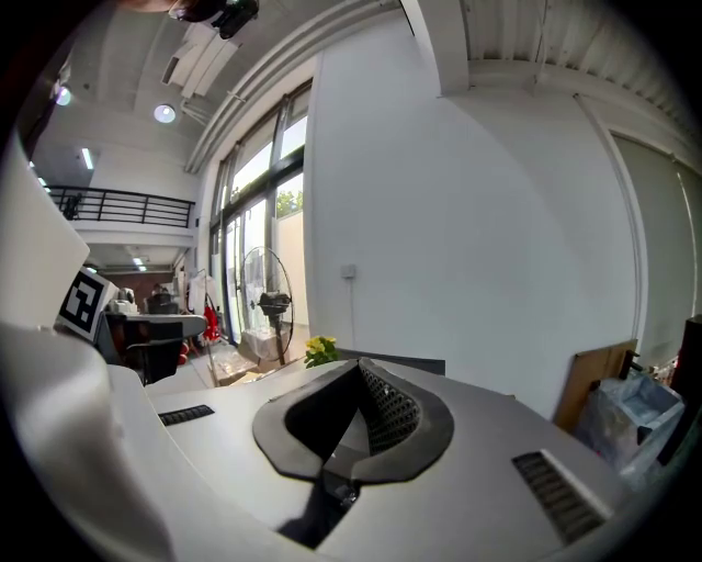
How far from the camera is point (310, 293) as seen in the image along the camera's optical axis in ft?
3.917

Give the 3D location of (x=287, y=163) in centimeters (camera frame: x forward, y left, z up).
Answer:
(175.8, 89.2, 148.1)

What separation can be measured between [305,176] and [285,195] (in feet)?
2.792

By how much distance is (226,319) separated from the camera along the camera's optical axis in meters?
2.671

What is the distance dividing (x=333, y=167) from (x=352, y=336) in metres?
1.226

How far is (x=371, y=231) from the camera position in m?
0.981

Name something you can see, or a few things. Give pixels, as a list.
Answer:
- upper-level railing (104, 203)

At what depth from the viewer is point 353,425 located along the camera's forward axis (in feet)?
1.015

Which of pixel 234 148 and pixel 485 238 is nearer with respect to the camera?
pixel 485 238

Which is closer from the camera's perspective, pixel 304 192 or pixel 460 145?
pixel 460 145

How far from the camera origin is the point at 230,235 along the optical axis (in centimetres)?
259.5

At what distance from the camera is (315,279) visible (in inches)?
46.90

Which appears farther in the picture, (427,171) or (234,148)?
(234,148)

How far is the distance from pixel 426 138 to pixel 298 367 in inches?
54.81

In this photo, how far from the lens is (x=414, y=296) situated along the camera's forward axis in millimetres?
880

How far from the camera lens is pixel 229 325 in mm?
2651

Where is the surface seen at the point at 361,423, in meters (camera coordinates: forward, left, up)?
(0.316, -0.008, -0.338)

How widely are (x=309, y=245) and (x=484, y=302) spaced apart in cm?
116.8
